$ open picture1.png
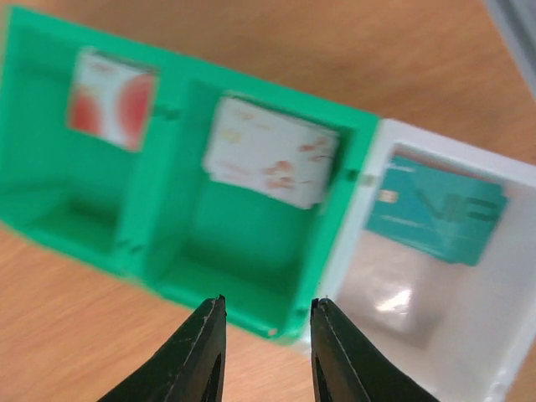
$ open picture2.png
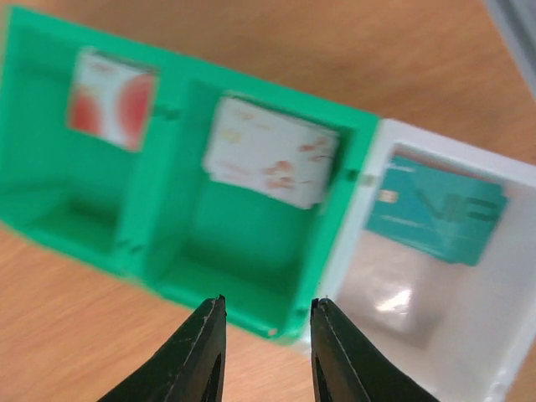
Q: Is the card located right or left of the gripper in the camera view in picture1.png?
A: left
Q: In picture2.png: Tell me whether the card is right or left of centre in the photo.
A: left
